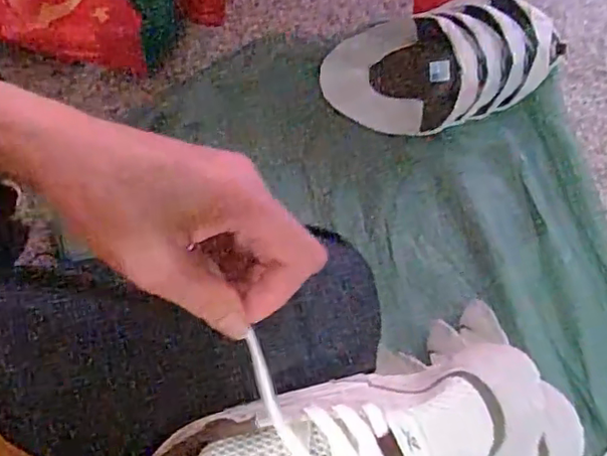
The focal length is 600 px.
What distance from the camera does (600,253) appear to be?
79.9cm

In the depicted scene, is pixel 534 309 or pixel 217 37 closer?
pixel 534 309

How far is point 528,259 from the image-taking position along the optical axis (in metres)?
0.78

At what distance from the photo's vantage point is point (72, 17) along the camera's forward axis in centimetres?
89.5

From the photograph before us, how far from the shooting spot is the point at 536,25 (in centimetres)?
80.7

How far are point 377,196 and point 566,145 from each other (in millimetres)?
275

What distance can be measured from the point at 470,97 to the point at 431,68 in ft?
0.23

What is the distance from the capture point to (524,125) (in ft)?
2.81

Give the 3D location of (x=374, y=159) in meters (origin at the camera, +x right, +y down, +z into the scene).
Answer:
(0.101, -0.097, 0.863)

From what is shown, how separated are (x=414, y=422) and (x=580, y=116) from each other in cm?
71.9

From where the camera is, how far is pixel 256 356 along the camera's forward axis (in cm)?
29.4

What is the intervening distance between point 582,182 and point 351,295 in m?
0.59

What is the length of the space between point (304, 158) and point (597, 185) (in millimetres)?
407

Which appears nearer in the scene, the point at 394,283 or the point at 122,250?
the point at 122,250

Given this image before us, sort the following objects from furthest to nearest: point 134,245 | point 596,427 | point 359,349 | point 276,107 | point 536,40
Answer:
point 276,107
point 536,40
point 596,427
point 359,349
point 134,245

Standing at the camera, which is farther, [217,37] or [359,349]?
[217,37]

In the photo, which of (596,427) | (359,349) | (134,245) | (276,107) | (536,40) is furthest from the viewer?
(276,107)

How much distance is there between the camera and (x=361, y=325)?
381 millimetres

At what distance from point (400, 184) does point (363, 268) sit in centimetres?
48.2

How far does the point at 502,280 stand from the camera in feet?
2.53

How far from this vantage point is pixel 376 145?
870 millimetres

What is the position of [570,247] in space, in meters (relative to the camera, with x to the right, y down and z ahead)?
(0.345, 0.025, 0.792)

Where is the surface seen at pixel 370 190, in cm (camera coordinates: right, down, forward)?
(9.3, -5.2, 84.6)
